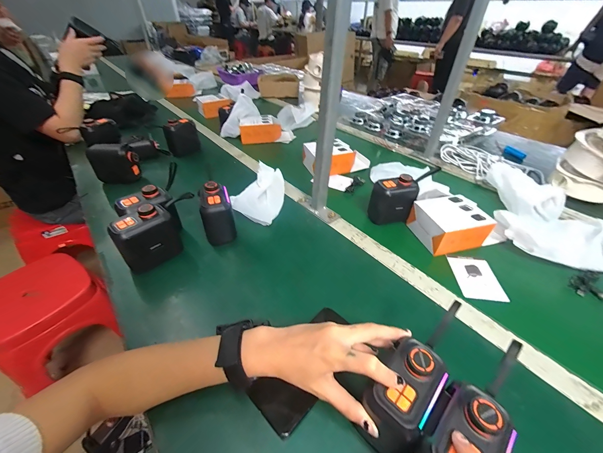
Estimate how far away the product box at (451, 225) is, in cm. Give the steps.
Opposite edges: (412, 233), (496, 221)
Real span ≈ 16.8 cm
Span in the image = sqrt((496 - 412)^2 + (233 - 221)^2) = 85 px
Focal length ≈ 260 px
Distance from the camera = focal length * real span / span in the image = 260 * 16.8 / 85 = 51.4 cm
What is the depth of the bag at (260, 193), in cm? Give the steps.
Opposite edges: (280, 170), (244, 215)
Real span ≈ 13.0 cm
Span in the image = sqrt((280 - 244)^2 + (215 - 170)^2) = 58 px
Distance from the camera = focal length * real span / span in the image = 260 * 13.0 / 58 = 58.3 cm
